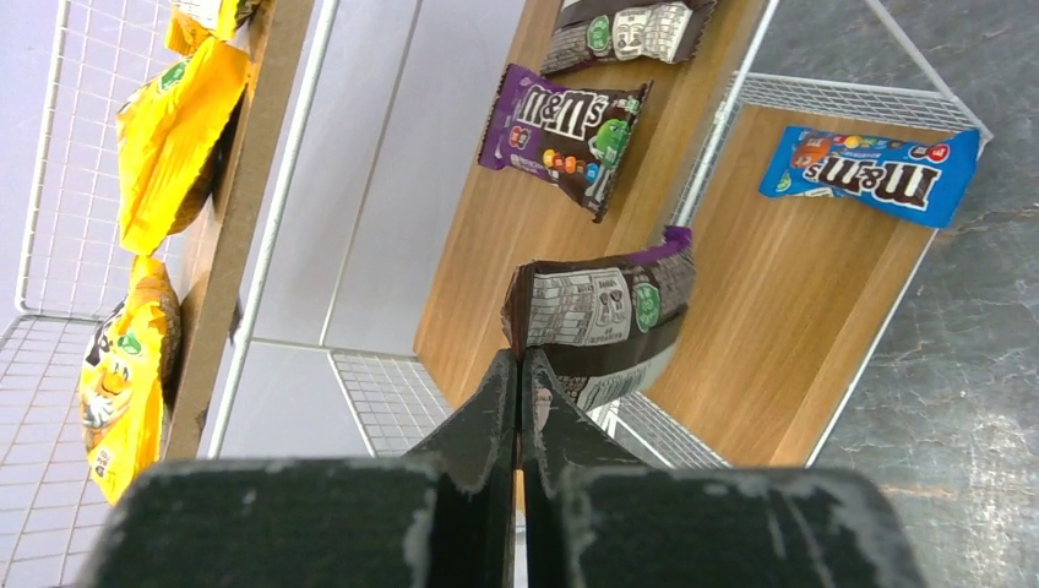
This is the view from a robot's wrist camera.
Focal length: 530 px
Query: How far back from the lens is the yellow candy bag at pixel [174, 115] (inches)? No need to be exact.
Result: 6 in
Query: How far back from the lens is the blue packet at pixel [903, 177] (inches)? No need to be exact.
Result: 14 in
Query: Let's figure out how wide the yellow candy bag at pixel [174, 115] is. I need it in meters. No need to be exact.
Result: 0.03 m
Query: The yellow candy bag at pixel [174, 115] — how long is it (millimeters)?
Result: 60 mm
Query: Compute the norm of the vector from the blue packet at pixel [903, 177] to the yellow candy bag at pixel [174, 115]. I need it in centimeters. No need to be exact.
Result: 40 cm
